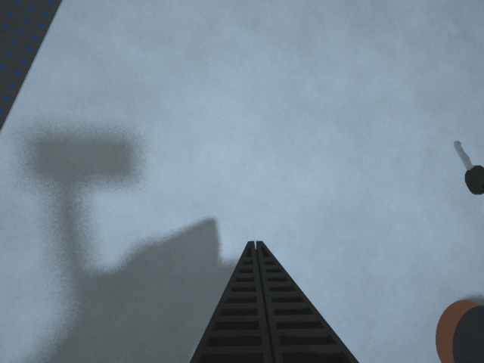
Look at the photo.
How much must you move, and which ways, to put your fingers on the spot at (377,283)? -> Right by 11 cm, down by 9 cm, forward by 6 cm
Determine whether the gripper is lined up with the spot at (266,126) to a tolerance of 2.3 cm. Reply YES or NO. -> NO
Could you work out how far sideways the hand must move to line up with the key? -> Right by 22 cm
